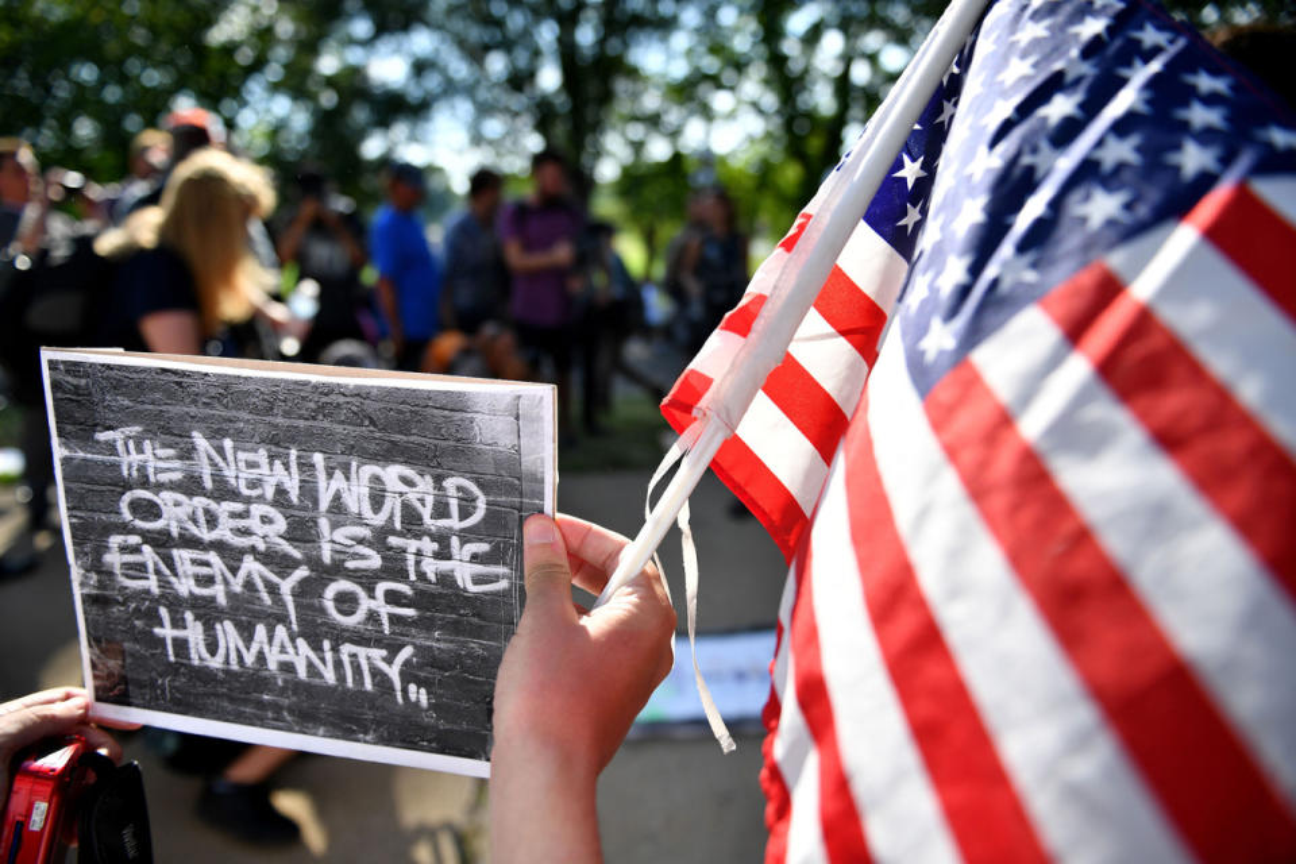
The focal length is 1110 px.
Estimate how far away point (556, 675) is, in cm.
123.5
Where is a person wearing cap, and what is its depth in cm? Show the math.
Position in the image: (407, 267)
Edge pixels: (398, 162), (415, 370)
Span in the image = sqrt((415 - 398)^2 + (370 - 162)^2) = 209 px
Real span: about 92.4 cm
Depth = focal length * real span / span in the image = 1110 * 92.4 / 209 = 490.7 cm
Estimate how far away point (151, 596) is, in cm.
145.4
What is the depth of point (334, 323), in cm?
410.1
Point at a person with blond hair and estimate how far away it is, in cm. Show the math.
Position in the image: (224, 320)
Edge pixels: (186, 158), (251, 839)
Span in the image = sqrt((251 - 186)^2 + (839 - 158)^2) = 684 px
Real span: about 162.3 cm
Depth = focal length * real span / span in the image = 1110 * 162.3 / 684 = 263.4 cm
